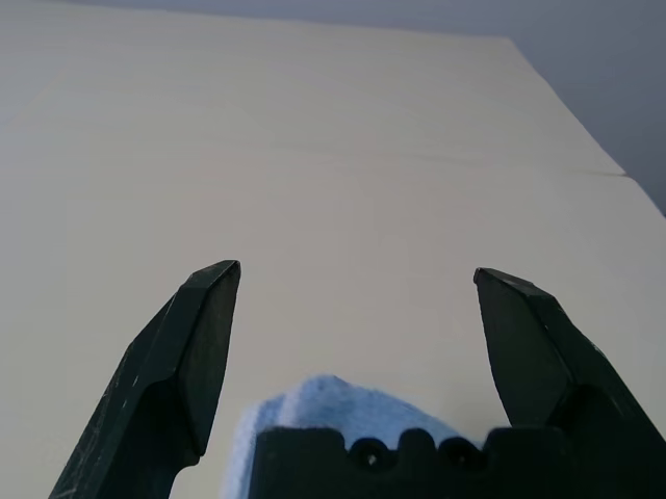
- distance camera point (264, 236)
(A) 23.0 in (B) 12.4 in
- (B)
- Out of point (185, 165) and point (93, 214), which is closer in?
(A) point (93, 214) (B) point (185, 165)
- (A)
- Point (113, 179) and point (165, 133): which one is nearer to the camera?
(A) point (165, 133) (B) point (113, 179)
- (B)
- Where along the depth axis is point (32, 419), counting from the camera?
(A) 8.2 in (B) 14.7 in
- (A)
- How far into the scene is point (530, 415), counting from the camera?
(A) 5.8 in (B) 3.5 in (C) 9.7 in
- (B)
